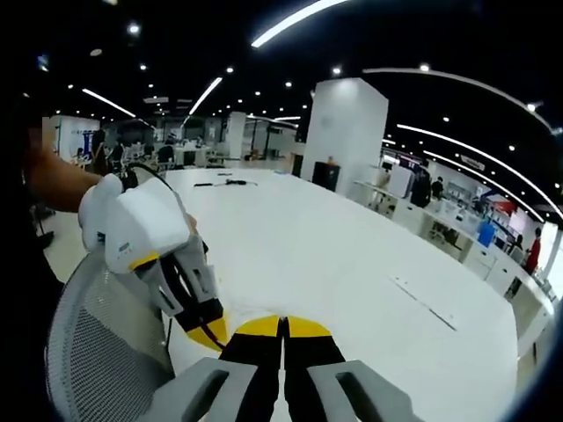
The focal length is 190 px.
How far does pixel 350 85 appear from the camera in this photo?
6.805 feet

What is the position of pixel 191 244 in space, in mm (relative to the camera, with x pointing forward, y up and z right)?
(162, -19, -86)

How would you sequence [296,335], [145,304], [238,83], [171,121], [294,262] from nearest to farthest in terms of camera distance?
[296,335] < [145,304] < [294,262] < [238,83] < [171,121]

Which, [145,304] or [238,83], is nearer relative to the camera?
[145,304]

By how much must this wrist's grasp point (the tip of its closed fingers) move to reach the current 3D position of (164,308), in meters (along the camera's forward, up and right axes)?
(0.027, -0.033, -0.137)

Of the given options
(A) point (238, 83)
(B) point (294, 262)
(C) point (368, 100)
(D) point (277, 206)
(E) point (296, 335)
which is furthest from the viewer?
(A) point (238, 83)

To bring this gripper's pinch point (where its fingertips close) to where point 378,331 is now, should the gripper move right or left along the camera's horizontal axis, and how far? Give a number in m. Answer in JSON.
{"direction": "right", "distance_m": 0.194}

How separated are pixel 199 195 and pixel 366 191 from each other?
267.4cm

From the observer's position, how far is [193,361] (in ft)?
0.67

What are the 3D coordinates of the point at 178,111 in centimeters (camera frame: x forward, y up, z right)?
(463.2, 383.5, -347.0)

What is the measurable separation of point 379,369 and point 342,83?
3.24m

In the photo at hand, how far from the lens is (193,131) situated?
197.56 inches

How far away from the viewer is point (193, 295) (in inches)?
6.72

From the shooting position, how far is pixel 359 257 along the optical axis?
582 millimetres

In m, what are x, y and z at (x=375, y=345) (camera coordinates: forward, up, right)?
(0.273, -0.236, 0.183)

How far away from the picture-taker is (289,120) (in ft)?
16.86

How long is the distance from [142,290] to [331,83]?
132.42 inches

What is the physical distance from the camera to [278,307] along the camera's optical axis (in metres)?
0.35

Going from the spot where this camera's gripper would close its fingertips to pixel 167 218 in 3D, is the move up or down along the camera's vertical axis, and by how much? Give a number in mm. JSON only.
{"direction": "up", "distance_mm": 61}

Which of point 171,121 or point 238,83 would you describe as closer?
point 238,83

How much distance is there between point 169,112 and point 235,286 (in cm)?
676.5

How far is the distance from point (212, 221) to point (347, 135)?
245.7 centimetres

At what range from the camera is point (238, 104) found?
5.04 metres

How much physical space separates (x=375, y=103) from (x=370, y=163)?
107.8cm

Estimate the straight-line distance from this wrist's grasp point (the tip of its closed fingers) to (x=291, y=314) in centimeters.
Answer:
24.3

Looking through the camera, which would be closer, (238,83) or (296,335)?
(296,335)

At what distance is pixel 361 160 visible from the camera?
2564mm
